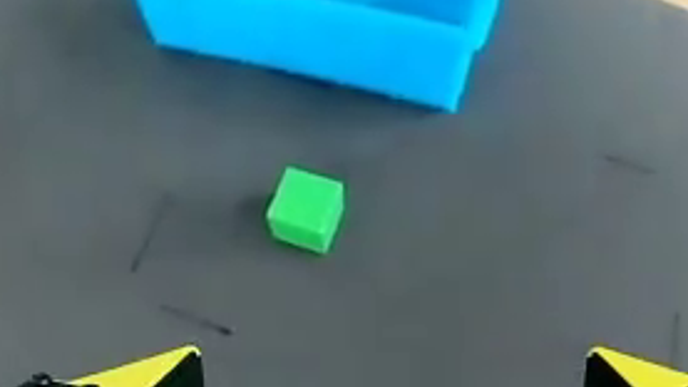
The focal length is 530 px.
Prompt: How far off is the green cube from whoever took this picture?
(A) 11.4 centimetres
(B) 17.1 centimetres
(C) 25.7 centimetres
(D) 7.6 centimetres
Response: (C)

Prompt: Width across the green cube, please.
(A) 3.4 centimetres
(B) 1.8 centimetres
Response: (A)

